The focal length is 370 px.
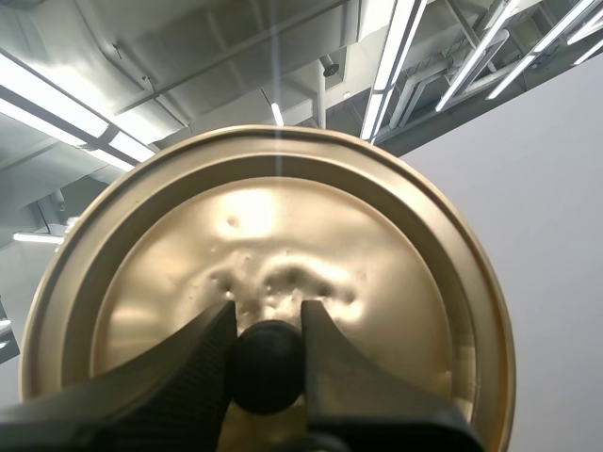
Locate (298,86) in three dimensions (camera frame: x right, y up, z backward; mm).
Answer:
(-80, 1112, -2924)

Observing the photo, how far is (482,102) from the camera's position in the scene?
4537 mm

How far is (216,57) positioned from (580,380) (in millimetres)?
2247

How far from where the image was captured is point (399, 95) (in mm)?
4046

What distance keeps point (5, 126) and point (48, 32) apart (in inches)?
27.48

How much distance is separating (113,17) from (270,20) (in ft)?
2.603

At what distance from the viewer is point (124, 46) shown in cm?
191.9

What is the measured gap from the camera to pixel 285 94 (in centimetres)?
297.8

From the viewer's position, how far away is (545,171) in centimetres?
55.0

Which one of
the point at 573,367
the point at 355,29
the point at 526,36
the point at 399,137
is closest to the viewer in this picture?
the point at 573,367

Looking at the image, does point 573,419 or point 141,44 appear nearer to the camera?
point 573,419

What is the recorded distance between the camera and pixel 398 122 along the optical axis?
4.620 m

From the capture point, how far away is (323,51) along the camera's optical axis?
94.03 inches

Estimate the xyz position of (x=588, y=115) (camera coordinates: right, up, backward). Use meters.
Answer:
(0.432, 0.169, -0.558)

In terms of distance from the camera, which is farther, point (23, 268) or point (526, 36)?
point (526, 36)

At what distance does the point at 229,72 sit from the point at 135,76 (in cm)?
55.0

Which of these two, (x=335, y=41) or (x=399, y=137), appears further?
(x=399, y=137)

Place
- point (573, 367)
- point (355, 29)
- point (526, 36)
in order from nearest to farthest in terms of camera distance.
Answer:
point (573, 367) < point (355, 29) < point (526, 36)

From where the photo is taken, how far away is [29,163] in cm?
241.9

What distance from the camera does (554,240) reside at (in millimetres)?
526

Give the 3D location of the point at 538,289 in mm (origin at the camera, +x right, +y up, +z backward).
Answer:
(330, -93, -520)

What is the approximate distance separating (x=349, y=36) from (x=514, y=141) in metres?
2.057

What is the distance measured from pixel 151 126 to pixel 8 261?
193.7 centimetres
